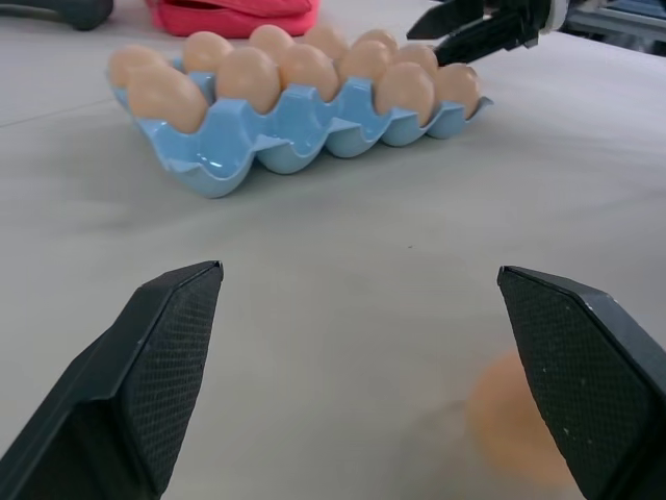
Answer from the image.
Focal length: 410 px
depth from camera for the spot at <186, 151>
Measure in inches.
~8.6 in
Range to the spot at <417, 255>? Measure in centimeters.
~20.0 cm
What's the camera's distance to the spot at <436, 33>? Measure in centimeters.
~34.5 cm
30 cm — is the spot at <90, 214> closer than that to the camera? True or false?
true
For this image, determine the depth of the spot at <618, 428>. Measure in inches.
~2.4 in
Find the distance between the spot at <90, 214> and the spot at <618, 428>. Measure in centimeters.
~22.3 cm
